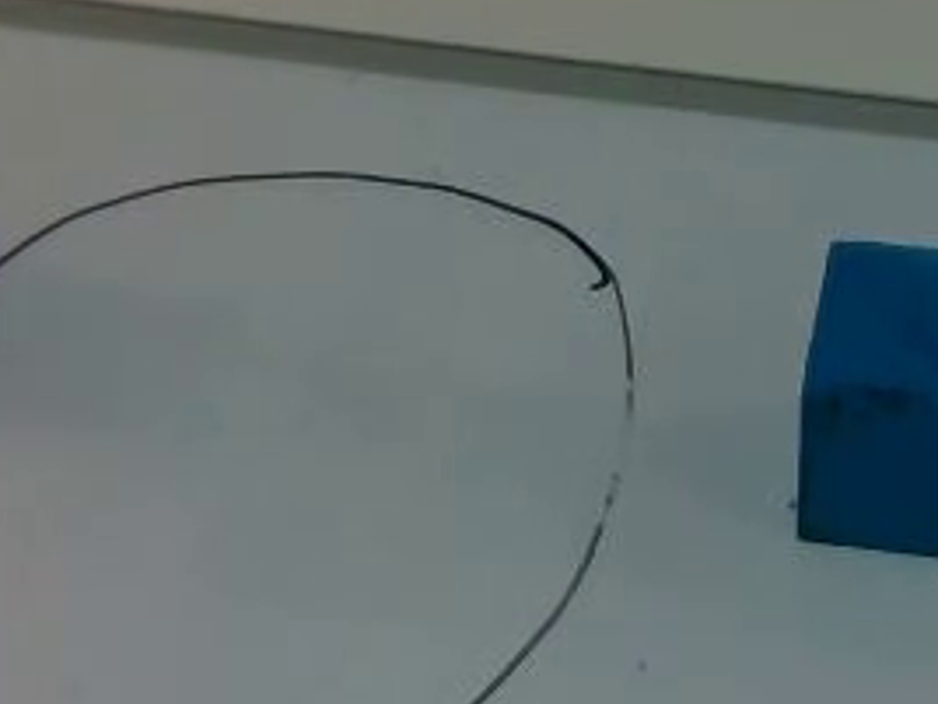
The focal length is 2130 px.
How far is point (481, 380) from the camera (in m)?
0.523
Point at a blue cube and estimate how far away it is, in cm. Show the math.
Pixel: (922, 401)
Endpoints: (896, 552), (936, 250)
Size in the image = √((936 - 896)² + (552 - 250)²) = 305 px
Real size ≈ 6.8 cm
Depth = focal length × real size / size in the image = 2130 × 6.8 / 305 = 47.5 cm
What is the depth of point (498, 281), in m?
0.547
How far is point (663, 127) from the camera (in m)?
0.587
